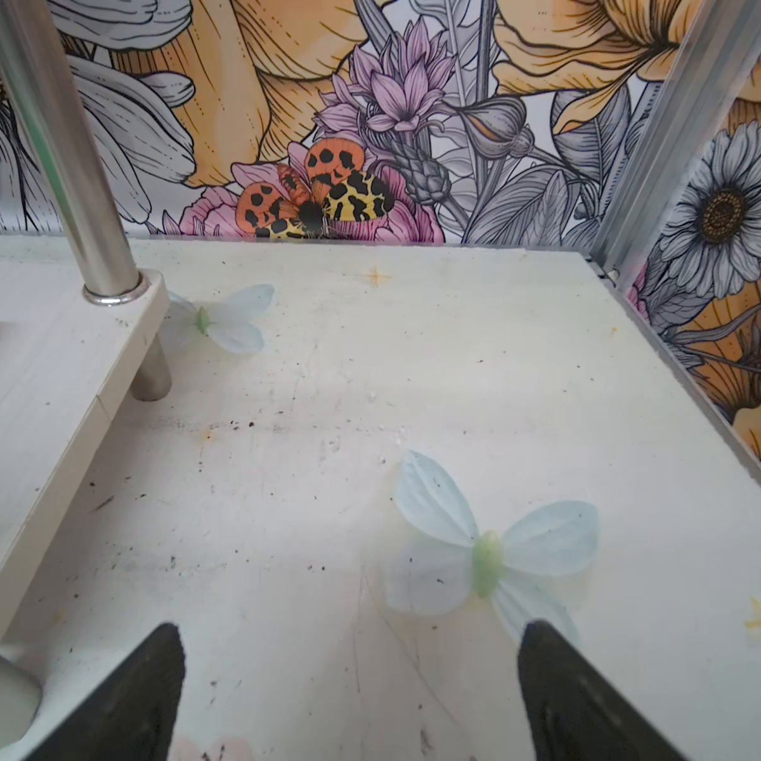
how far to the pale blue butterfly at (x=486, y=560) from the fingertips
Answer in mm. 130
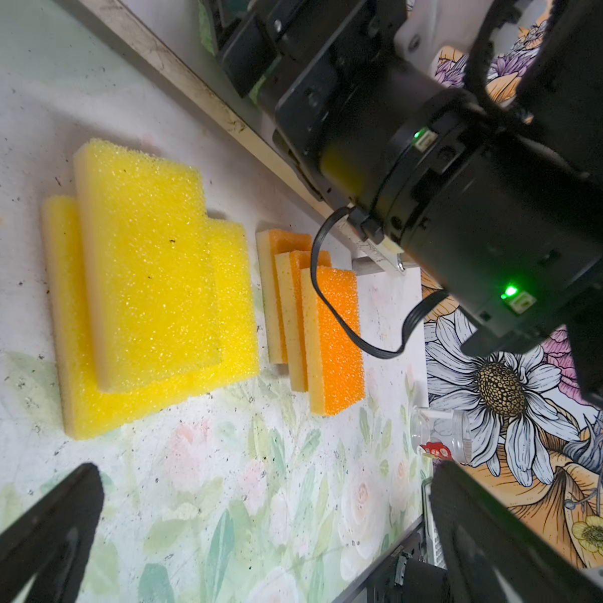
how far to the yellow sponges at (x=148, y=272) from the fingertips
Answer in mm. 118
